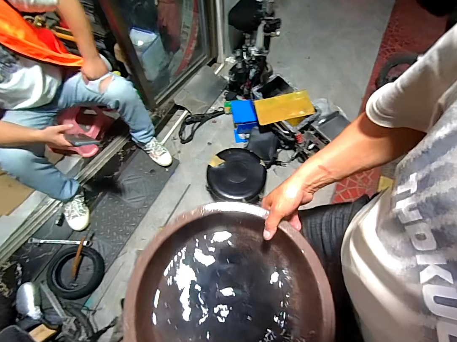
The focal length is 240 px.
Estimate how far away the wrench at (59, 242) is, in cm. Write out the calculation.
Opposite edges: (28, 240), (91, 243)
True size across the view ≈ 32.4 cm
Apparent size = √((91 - 28)² + (243 - 240)²) = 63 px
Depth = focal length × true size / apparent size = 240 × 32.4 / 63 = 123.4 cm
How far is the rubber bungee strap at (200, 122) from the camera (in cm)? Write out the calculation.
Opposite edges: (180, 142), (222, 109)
True size across the view ≈ 36.8 cm
Apparent size = √((222 - 180)² + (142 - 109)²) = 53 px
Depth = focal length × true size / apparent size = 240 × 36.8 / 53 = 166.6 cm
